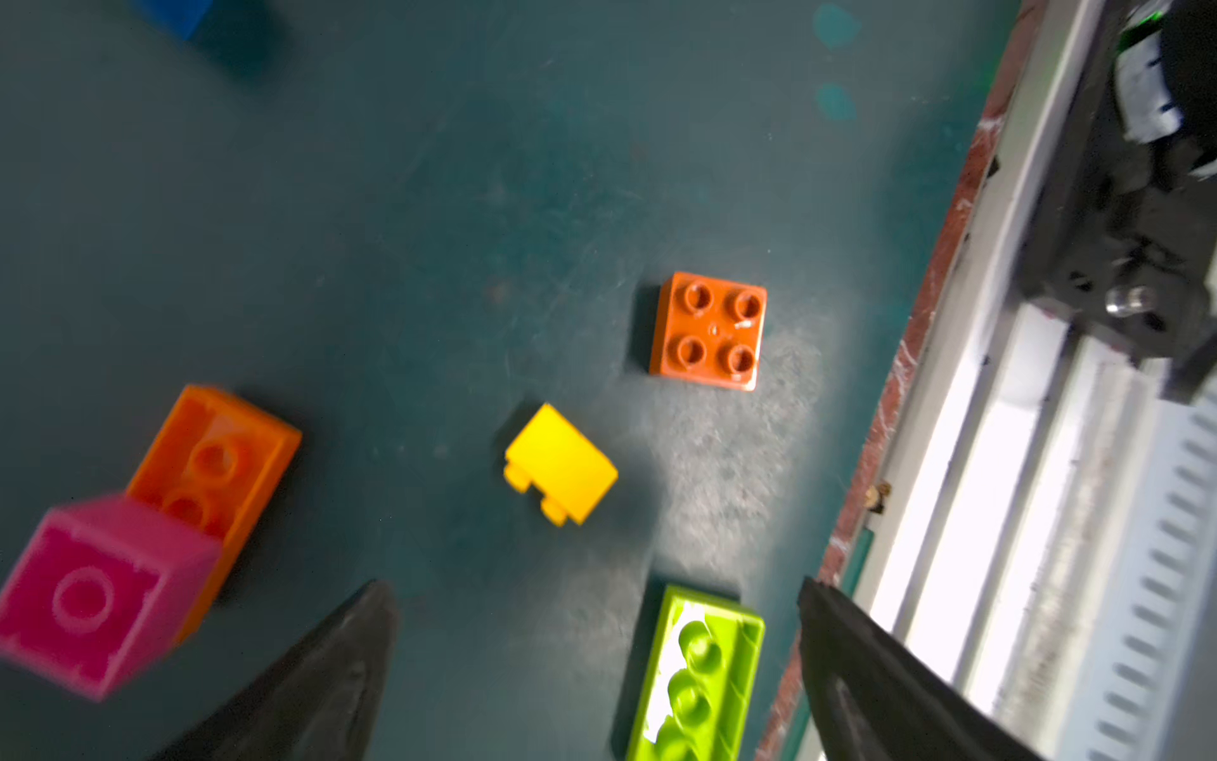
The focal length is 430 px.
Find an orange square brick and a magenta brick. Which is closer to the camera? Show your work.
Orange square brick: at (712, 312), depth ≈ 13.5 cm
Magenta brick: at (111, 572), depth ≈ 10.4 cm
Compare the depths: 10.4 < 13.5
Closer to the camera: magenta brick
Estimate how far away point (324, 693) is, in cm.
7.2
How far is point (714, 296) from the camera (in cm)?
13.5
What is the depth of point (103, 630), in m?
0.10
